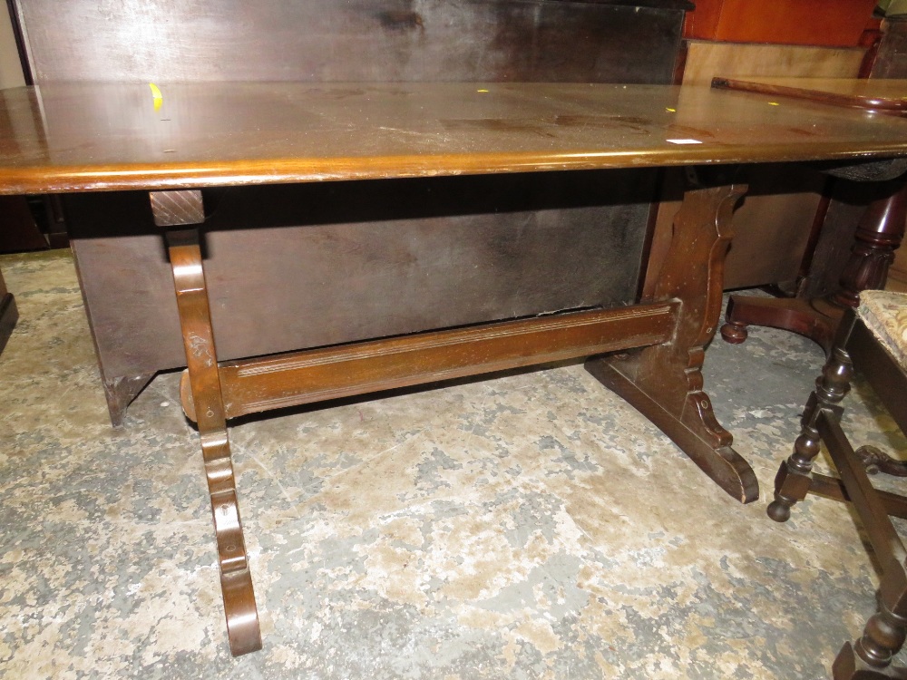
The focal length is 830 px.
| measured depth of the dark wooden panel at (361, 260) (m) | 1.78 |
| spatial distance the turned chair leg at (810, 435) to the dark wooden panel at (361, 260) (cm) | 95 |
